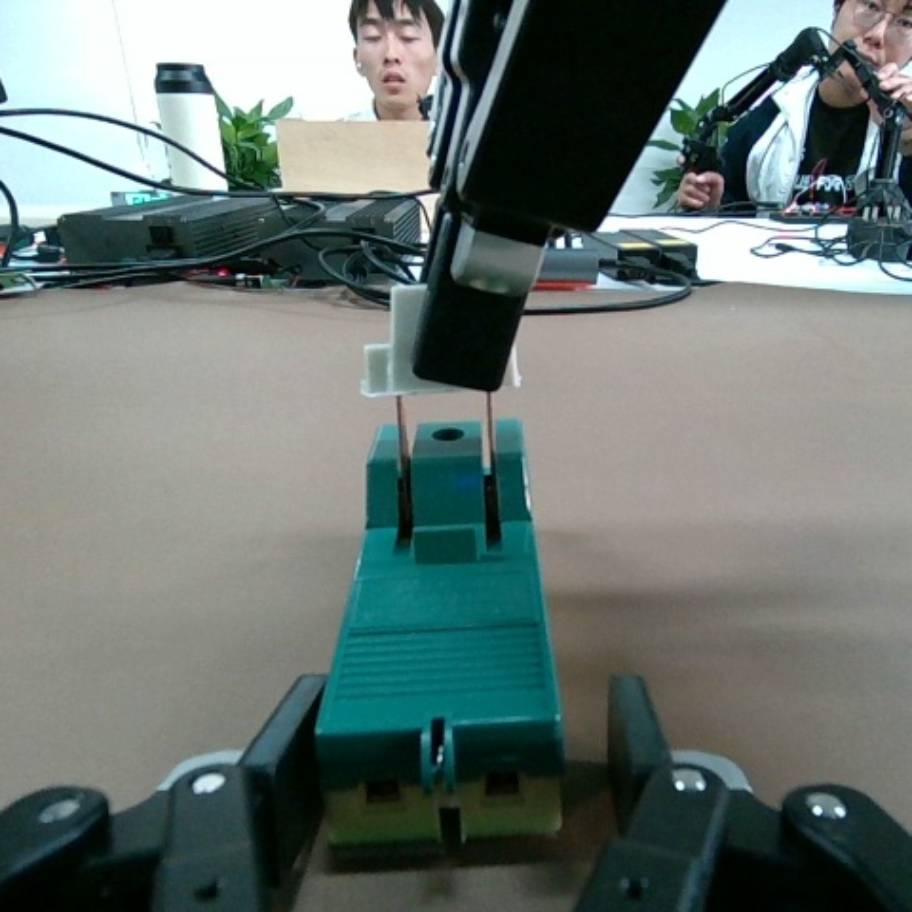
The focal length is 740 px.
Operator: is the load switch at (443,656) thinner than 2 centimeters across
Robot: No
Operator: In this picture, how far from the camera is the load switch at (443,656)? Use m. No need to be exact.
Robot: 0.14 meters
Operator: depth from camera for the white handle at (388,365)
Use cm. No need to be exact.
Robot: 19 centimeters
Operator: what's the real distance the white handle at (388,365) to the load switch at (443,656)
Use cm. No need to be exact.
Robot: 8 centimeters
